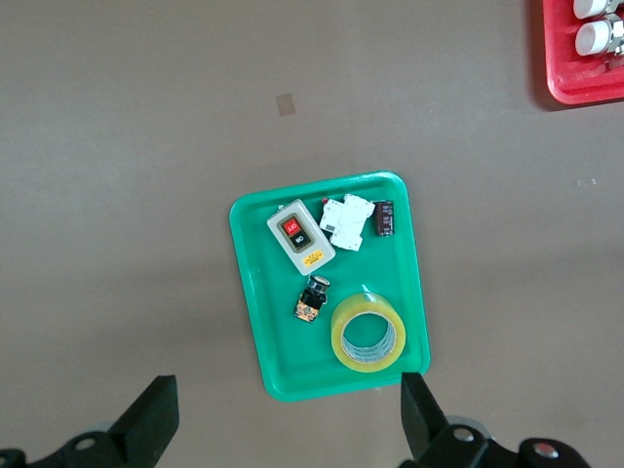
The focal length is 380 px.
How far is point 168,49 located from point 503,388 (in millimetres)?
755

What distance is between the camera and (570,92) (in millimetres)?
560

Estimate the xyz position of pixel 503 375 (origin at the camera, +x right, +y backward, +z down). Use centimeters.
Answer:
(31.6, -62.9, 23.1)

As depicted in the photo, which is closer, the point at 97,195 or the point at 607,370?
the point at 97,195

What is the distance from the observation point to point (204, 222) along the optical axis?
58.3 centimetres

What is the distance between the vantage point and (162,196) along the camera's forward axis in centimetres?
57.6

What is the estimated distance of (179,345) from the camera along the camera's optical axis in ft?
2.01

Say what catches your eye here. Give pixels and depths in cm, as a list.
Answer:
- green tray [272, 331]: 60.5 cm

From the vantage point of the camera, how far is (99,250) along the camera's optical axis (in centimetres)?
58.7

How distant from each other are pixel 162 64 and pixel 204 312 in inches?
14.95

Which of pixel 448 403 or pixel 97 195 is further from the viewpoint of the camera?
pixel 448 403

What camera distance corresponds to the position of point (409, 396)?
134mm

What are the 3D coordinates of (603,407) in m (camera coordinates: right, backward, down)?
(0.491, -0.640, 0.288)

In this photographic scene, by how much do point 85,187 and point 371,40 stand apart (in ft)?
1.59

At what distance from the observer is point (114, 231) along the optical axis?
584 millimetres

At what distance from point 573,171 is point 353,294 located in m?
0.39

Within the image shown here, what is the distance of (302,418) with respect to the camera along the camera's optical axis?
63.6 cm
